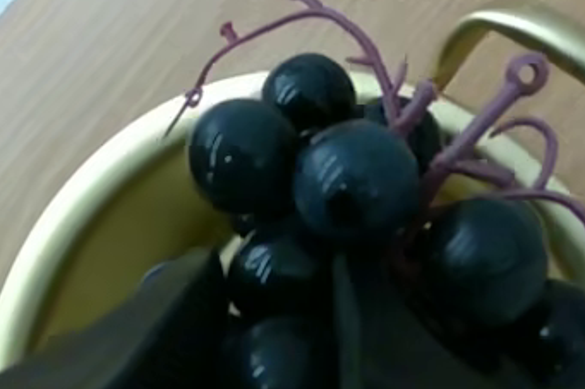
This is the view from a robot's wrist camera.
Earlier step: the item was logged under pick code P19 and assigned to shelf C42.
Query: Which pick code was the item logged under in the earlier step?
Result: P19
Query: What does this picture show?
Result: A bunch of dark, shiny grapes with purple stems sits in or over a round gold-coloured container on a wooden surface, with dark gripper fingers in front.
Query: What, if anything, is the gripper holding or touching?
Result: The gripper's dark fingers appear to be at the bunch of dark grapes.
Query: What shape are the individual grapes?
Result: They are round, like small balls.
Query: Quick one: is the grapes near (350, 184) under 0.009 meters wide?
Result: No.
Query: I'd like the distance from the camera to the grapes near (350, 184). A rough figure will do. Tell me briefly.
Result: 0.11 meters.
